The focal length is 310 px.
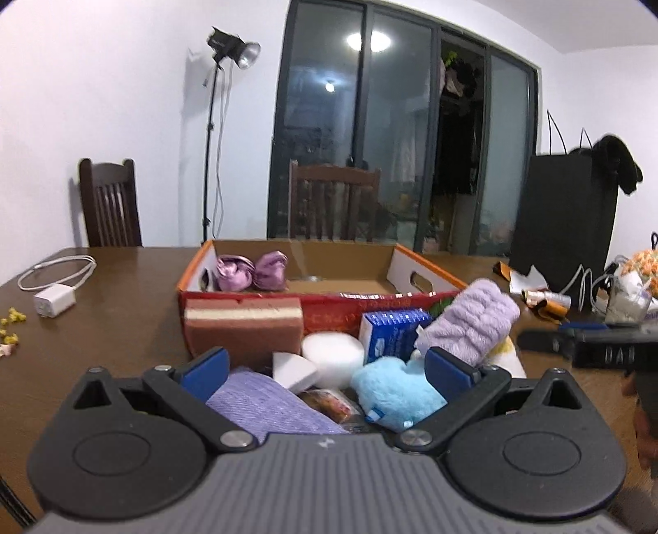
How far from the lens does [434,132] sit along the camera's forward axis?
2.079m

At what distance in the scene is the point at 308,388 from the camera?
0.258 meters

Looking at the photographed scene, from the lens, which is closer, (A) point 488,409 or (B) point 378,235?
(A) point 488,409

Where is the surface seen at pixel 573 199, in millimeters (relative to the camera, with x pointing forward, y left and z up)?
(495, -535, 166)

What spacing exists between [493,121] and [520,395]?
281.1cm

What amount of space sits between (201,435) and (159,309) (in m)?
0.376

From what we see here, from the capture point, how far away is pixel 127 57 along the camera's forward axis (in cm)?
73.1

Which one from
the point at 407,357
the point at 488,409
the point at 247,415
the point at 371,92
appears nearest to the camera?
the point at 488,409

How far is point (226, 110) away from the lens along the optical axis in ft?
5.516

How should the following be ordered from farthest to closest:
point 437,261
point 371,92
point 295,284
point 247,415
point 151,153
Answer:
point 371,92 > point 151,153 > point 437,261 > point 295,284 > point 247,415

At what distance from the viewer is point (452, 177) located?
2419 millimetres

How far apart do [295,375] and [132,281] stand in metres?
0.384

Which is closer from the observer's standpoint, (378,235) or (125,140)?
(125,140)

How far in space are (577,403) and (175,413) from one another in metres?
0.116

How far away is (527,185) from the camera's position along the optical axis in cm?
67.2

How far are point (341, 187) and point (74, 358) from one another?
4.182 feet

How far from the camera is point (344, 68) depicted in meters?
1.847

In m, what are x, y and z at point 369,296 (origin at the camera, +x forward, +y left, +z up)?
(0.318, -0.043, -0.022)

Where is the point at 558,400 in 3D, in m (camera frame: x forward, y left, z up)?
(0.073, -0.075, -0.041)

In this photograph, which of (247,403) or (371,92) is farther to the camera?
(371,92)

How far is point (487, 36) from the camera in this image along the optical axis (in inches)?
68.92

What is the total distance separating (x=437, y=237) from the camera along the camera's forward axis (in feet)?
8.800

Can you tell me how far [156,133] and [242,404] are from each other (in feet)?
5.091
